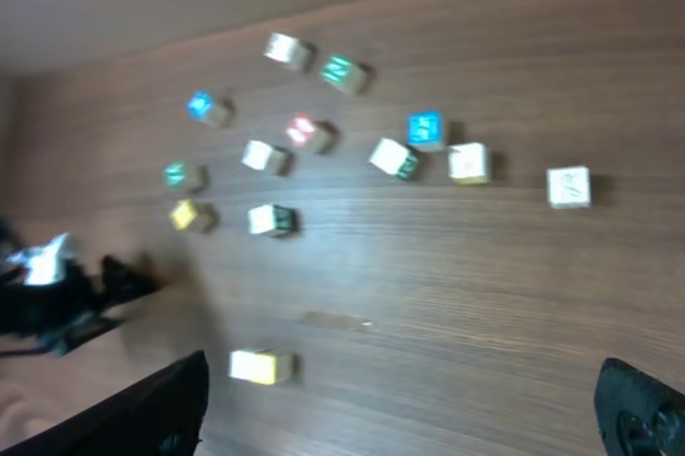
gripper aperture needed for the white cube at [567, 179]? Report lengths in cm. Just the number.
3.2

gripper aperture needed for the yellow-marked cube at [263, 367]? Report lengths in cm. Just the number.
3.4

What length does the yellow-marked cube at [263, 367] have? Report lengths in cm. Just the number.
7.1

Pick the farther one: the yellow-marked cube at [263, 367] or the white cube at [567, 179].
yellow-marked cube

